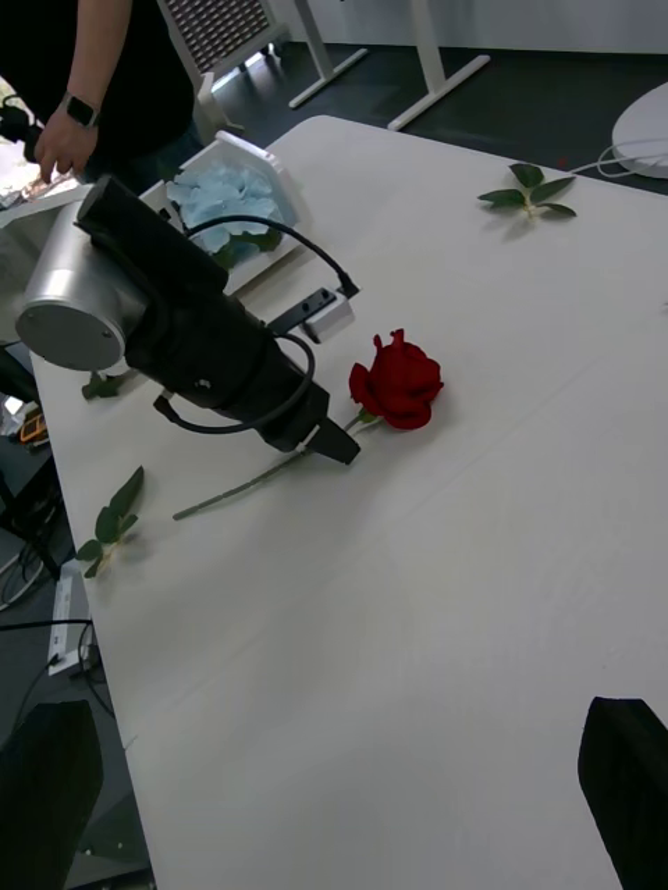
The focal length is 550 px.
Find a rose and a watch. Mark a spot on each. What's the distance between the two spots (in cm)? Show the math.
Rose: at (402, 384), depth: about 49.3 cm
Watch: at (82, 113), depth: about 103.8 cm
Difference in the image plane: about 79.4 cm
Depth difference = 103.8 - 49.3 = 54.5 cm
Total distance = sqrt(difference in the image plane^2 + depth difference^2) = sqrt(79.4^2 + 54.5^2) = 96.3 cm
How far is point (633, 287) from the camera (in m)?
0.503
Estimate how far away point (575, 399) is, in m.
0.458
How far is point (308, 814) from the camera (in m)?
0.359
